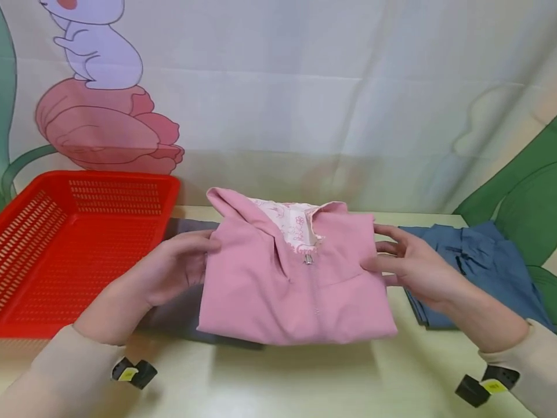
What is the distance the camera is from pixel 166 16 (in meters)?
0.405

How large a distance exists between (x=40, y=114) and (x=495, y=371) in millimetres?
726

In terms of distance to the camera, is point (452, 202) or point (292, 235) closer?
point (292, 235)

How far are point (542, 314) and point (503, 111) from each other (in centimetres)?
40.4

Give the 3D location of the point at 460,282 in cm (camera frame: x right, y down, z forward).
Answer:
(20.0, 9.0, 34.0)

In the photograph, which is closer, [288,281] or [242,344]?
[288,281]

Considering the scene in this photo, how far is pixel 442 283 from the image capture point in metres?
0.341

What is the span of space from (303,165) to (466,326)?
1.315 feet

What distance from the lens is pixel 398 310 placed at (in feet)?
1.819

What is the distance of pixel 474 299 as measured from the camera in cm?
32.8

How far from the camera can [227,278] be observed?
35.7 cm

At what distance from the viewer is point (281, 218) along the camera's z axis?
1.506 ft

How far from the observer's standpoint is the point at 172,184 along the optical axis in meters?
0.572

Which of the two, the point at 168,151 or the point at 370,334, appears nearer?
the point at 370,334

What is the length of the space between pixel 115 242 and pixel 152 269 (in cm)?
28.6

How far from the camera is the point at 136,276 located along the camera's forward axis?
340 mm

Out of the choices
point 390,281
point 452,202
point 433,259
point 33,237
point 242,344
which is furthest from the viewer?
point 452,202

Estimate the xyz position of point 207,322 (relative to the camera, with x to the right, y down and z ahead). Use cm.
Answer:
(-7.9, 14.0, 34.6)

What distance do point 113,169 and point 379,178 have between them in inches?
21.18

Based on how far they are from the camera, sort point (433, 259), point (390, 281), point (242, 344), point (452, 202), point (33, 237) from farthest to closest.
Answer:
point (452, 202) → point (33, 237) → point (242, 344) → point (390, 281) → point (433, 259)

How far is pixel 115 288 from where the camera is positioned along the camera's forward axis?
0.341 metres

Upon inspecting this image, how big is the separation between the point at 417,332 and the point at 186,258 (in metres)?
0.404

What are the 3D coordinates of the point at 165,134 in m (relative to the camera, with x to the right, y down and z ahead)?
(-0.198, -0.146, 0.544)
